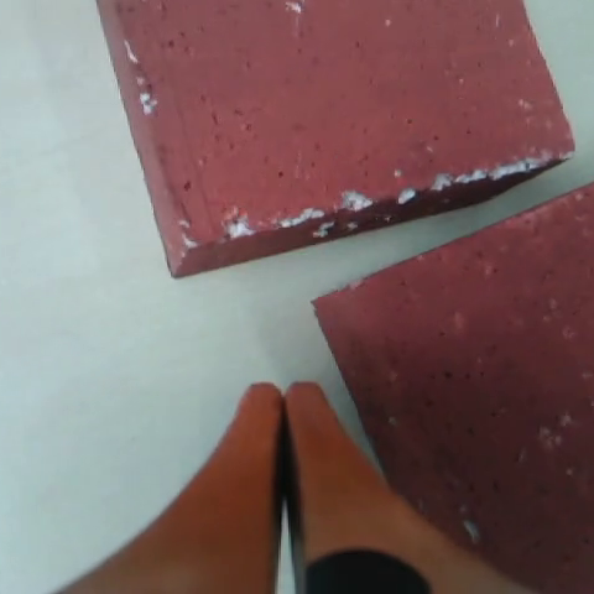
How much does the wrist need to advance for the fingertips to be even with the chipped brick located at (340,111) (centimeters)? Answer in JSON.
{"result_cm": 7.1}

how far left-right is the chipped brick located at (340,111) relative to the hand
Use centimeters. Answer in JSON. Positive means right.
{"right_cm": 1.6}

